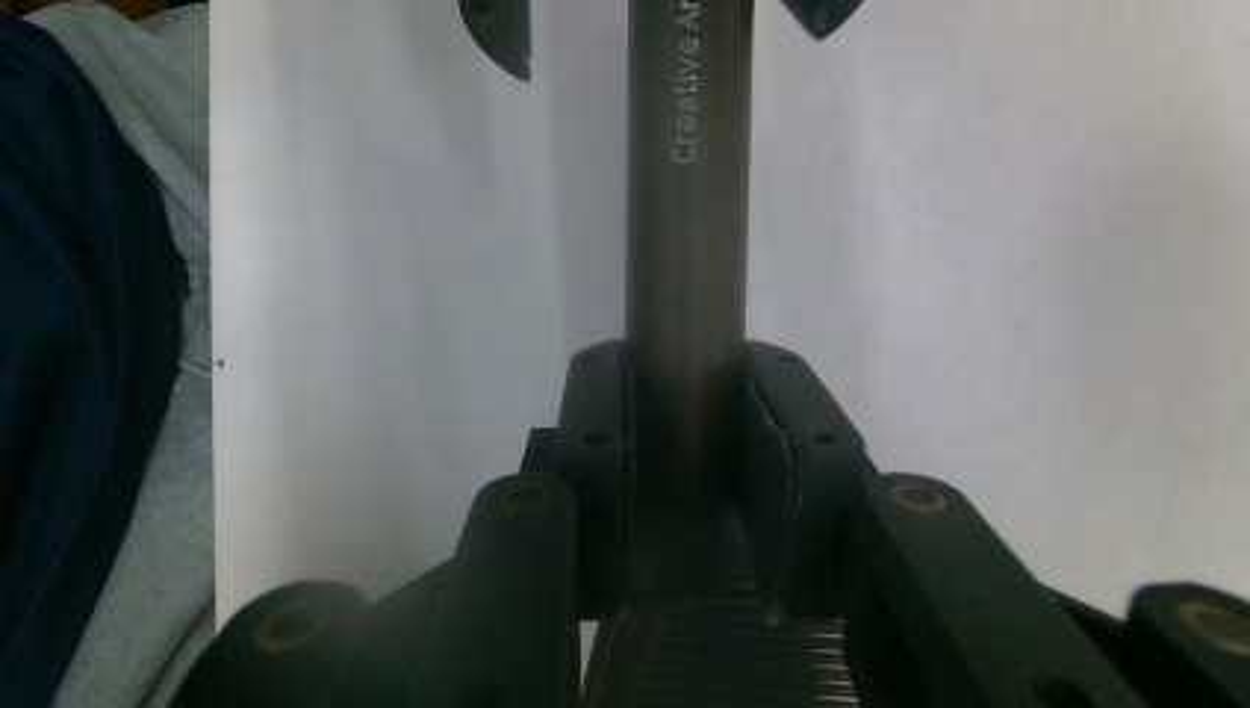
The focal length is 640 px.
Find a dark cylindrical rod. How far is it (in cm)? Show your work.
Pixel: (688, 33)
Edge pixels: (629, 254), (744, 257)
Size in the image = sqrt((744 - 629)^2 + (257 - 254)^2) = 115 px
Physical size ≈ 1.5 cm
Distance from the camera = focal length * physical size / size in the image = 640 * 1.5 / 115 = 8.3 cm
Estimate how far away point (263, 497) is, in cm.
15.5
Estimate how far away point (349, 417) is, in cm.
15.6
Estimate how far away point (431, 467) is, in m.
0.155
